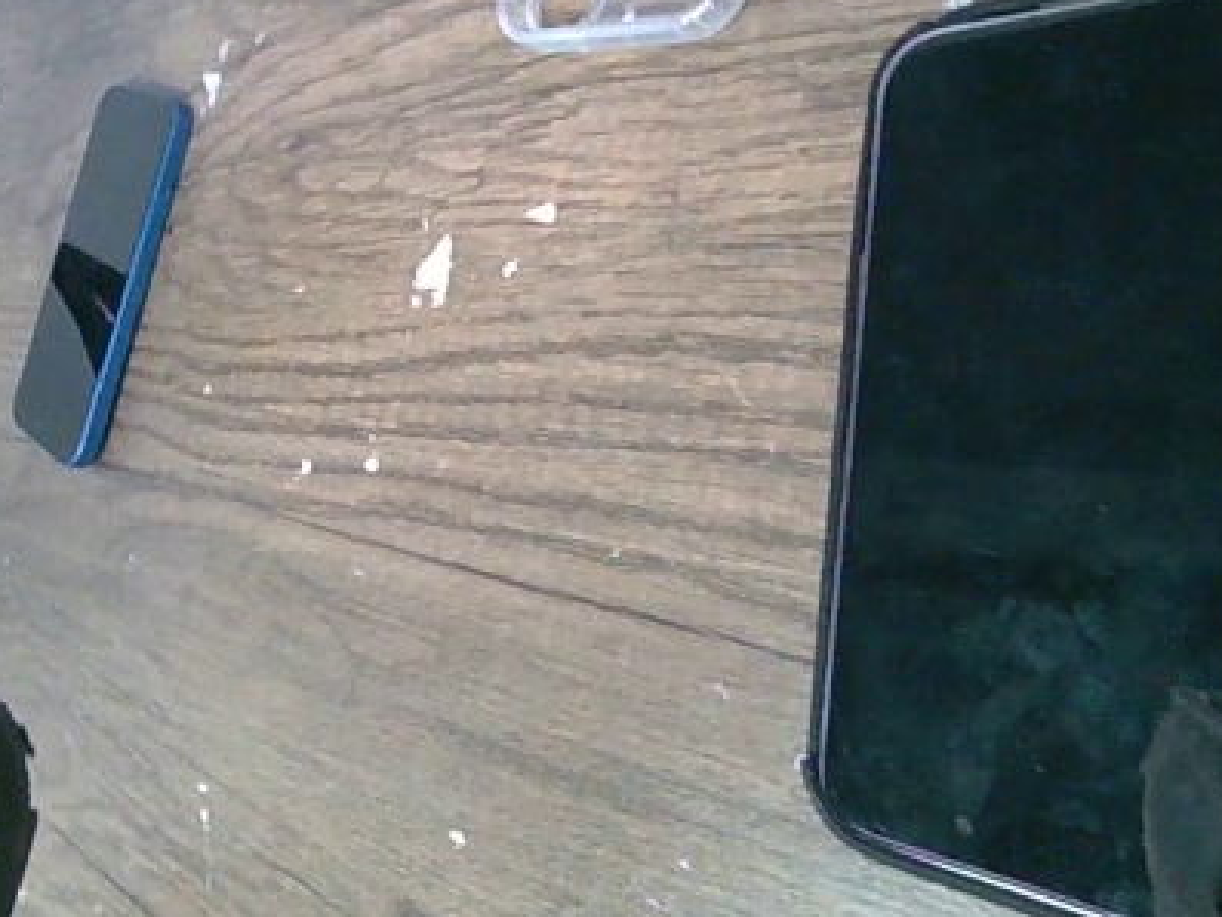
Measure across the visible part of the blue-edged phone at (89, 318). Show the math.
Real span ≈ 14.9 cm
Edges: (50, 454), (156, 87)
Apparent span = √((156 - 50)² + (454 - 87)²) = 382 px
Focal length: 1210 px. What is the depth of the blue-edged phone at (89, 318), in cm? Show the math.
Depth = focal length · real span / apparent span = 1210 · 14.9 / 382 = 47.2 cm
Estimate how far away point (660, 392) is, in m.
0.271
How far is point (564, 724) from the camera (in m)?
0.276
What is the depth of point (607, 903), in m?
0.259
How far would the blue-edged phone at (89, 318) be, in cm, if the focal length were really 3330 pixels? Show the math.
Depth = focal length · real span / apparent span = 3330 · 14.9 / 382 = 129.9 cm
